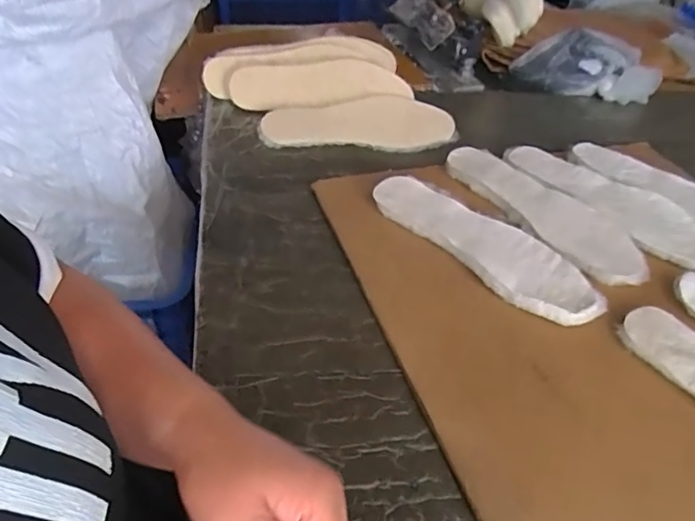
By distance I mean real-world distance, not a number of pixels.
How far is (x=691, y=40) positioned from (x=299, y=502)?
1365mm

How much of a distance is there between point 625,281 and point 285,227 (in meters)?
0.382

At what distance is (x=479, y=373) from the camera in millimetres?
479

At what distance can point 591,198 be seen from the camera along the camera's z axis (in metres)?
0.664

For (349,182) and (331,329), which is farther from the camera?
(349,182)

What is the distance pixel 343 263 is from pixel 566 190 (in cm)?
32.0

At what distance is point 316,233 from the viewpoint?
0.611 m

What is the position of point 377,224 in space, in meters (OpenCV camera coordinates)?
(0.036, -0.043, 0.627)

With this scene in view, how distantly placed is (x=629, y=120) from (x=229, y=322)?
0.775 m

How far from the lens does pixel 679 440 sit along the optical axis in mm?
432

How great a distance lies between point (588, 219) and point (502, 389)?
10.93 inches

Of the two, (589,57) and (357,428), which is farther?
(589,57)

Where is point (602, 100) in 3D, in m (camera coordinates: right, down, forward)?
(0.450, -0.283, 0.918)

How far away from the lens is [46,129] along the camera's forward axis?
69.2cm

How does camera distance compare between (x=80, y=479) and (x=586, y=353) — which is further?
(x=586, y=353)

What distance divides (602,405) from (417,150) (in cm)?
43.1

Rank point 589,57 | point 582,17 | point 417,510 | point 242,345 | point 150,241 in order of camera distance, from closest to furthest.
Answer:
1. point 417,510
2. point 242,345
3. point 150,241
4. point 589,57
5. point 582,17

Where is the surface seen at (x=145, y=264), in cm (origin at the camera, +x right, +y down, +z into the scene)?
(-30.5, 0.5, 78.3)

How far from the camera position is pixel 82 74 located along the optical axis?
0.688 m

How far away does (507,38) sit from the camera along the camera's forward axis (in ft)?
3.028

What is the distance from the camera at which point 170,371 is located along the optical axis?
0.328 m

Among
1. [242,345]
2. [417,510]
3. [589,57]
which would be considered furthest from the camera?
[589,57]

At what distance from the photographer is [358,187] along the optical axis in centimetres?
66.9
